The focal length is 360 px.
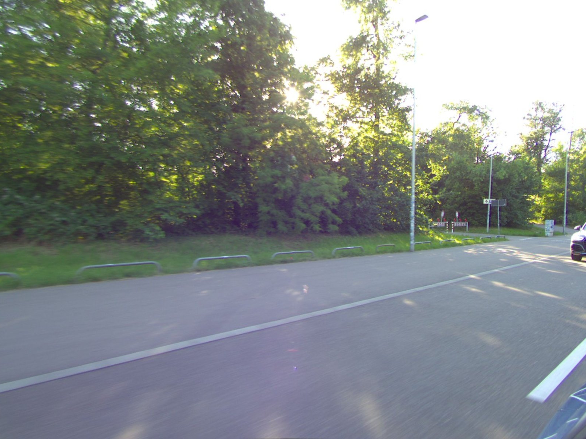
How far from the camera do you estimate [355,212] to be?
22.2 m

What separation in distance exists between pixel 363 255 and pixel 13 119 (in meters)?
13.6

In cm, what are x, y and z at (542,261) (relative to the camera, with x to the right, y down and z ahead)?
(843, 138, 1239)

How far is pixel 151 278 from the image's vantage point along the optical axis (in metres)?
8.52

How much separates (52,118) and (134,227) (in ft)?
14.0

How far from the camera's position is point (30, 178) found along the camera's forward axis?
506 inches

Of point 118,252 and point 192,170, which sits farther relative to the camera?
point 192,170

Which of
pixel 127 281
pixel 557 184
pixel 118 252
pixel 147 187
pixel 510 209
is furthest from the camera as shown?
pixel 557 184

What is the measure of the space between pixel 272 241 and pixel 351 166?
357 inches

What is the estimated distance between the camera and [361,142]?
24.7 metres

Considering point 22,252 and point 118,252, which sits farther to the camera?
point 118,252

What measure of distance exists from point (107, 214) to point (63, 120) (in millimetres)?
3482

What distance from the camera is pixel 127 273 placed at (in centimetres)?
896

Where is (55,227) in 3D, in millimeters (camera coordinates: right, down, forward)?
(-7800, 249, 11862)

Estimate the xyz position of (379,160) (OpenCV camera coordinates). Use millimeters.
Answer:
(5689, -3736, 23811)

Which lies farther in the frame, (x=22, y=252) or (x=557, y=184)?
(x=557, y=184)

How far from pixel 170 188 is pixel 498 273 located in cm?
1120

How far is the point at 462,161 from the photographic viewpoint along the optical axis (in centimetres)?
3772

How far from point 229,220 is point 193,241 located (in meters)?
4.92

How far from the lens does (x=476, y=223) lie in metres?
37.6

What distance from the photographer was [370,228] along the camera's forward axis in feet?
78.3

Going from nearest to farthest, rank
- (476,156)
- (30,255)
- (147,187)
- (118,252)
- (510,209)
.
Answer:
1. (30,255)
2. (118,252)
3. (147,187)
4. (510,209)
5. (476,156)

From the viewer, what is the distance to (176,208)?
1351cm
